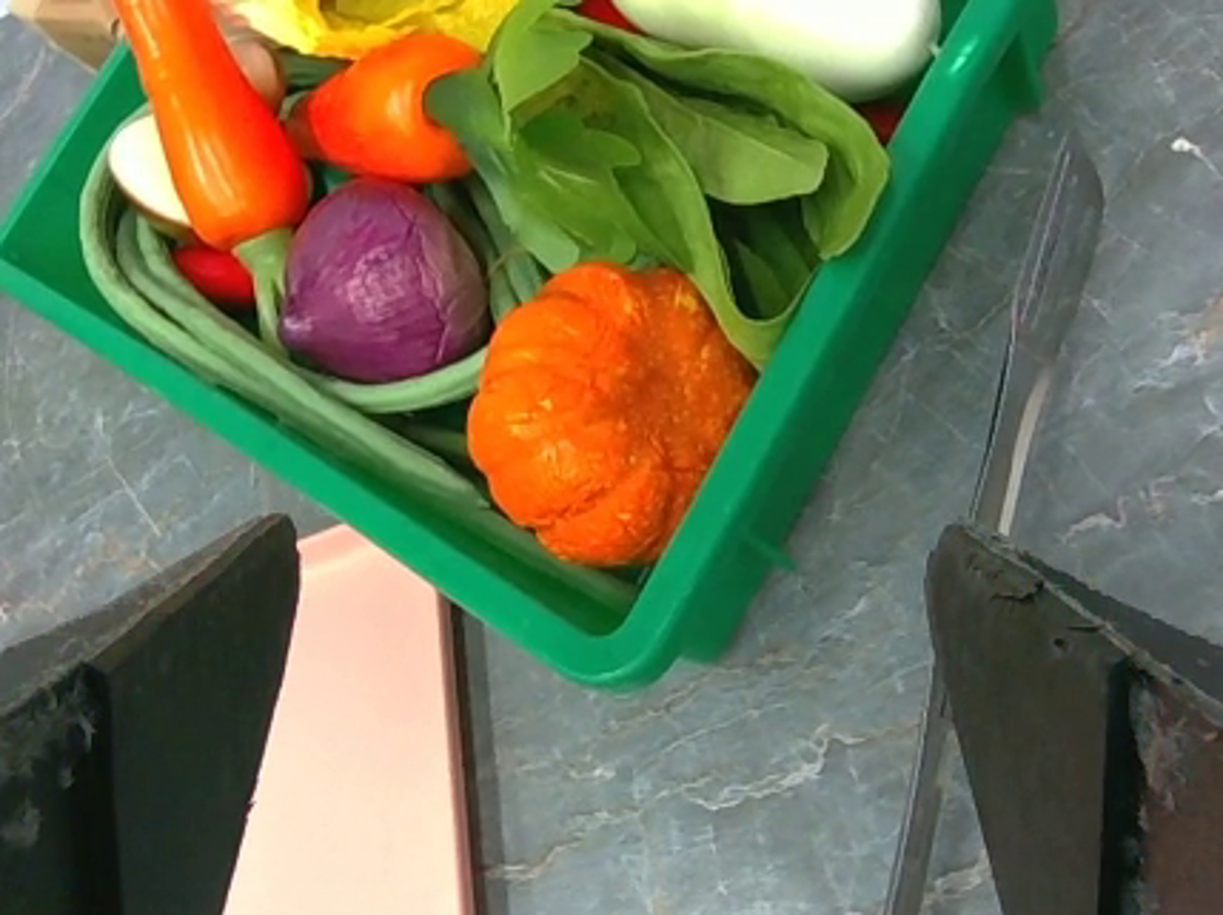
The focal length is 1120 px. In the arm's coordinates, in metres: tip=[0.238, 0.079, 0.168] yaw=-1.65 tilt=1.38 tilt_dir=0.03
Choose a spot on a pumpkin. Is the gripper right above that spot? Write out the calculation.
Pumpkin: pixel (611, 389)
Where the gripper would land: (919, 737)
Error right in the picture ≈ -0.045 m
Error up in the picture ≈ 0.074 m
Picture right, in the arm's axes = (cos(yaw), sin(yaw)) = (cos(-1.65), sin(-1.65)) = (-0.079, -0.997)
Picture up, in the arm's axes = (-sin(yaw), cos(yaw)) = (0.997, -0.079)
Move = error right * picture right + error up * picture up = -0.045 * (-0.079, -0.997) + 0.074 * (0.997, -0.079) = (0.077, 0.039) m
New position = tip + move = (0.238, 0.079) + (0.077, 0.039) = (0.315, 0.118) m
Length of the move = sqrt(0.077^2 + 0.039^2) = 0.086 m
Lined up (within 0.02 m)? 0.086 >= 0.02, so no
